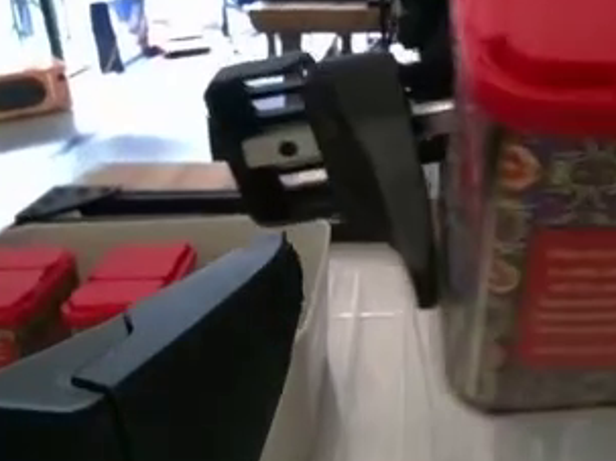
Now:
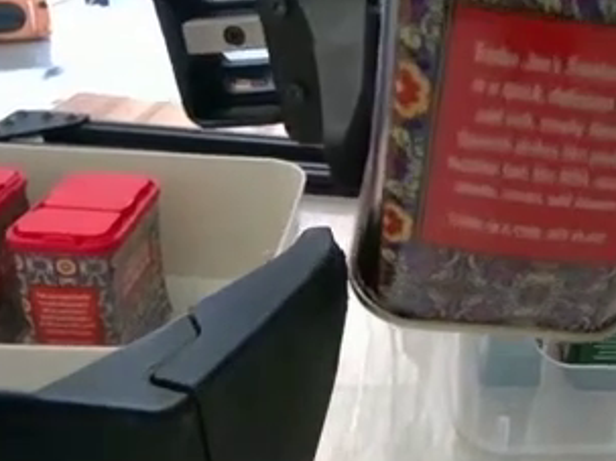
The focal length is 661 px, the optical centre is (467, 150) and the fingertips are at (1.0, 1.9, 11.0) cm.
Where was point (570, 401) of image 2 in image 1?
[603, 422]
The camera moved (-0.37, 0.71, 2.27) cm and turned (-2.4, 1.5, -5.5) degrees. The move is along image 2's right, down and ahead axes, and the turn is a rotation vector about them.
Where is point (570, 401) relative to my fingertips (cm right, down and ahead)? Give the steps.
In image 1: (603, 422)
Lens distortion: small, but there's too little parallax to triangulate reliably
Depth ≈ 34.9 cm
Right of the camera = (x - centre x) × depth / focal length = (570 - 467) × 34.9 / 661 = 5.4 cm
Down from the camera = (y - centre y) × depth / focal length = (401 - 150) × 34.9 / 661 = 13.3 cm
From the fingertips = (right, down, depth) - fingertips = (5.4, 13.3, 34.9) - (1.0, 1.9, 11.0) = (4.4, 11.4, 23.9) cm
Would the fingertips close on that exact spot? no
